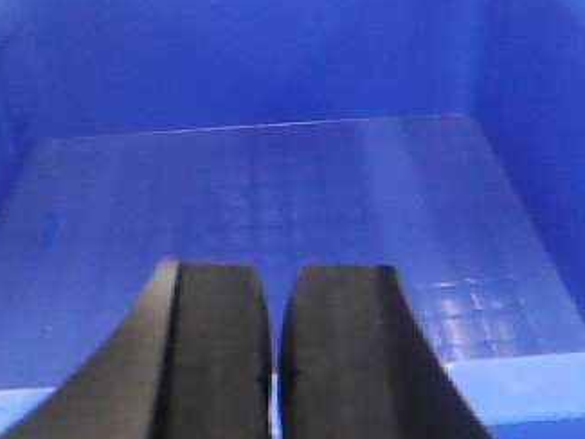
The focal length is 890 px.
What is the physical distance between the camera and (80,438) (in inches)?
3.11

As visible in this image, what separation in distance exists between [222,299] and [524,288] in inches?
13.43

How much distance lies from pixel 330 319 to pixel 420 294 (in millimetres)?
353

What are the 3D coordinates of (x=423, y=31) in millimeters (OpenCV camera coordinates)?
(82, -117, 550)

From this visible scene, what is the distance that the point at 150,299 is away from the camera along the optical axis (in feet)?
0.348

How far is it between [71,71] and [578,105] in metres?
0.312

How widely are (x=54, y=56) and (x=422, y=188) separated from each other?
239mm

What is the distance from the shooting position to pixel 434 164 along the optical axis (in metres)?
0.532

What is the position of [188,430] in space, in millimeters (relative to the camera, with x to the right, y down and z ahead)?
(-10, 20, 87)

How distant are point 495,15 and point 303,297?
1.419ft

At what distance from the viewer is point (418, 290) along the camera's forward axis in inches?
17.69

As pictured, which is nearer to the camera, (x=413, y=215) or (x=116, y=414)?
(x=116, y=414)

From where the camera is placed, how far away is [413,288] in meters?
0.451

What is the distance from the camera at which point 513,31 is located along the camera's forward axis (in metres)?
0.474

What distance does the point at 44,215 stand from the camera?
1.664ft

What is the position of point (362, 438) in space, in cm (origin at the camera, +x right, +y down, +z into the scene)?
(0.6, 2.0, 8.5)

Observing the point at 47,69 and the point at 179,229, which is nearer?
the point at 179,229

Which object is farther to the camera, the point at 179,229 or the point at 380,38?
the point at 380,38

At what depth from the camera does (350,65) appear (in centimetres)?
56.2

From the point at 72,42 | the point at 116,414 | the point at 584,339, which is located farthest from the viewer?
the point at 72,42

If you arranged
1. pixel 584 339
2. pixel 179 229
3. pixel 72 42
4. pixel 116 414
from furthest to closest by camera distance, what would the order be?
pixel 72 42, pixel 179 229, pixel 584 339, pixel 116 414

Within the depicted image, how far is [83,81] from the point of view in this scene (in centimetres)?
55.5

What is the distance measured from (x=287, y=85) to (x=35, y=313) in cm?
22.6
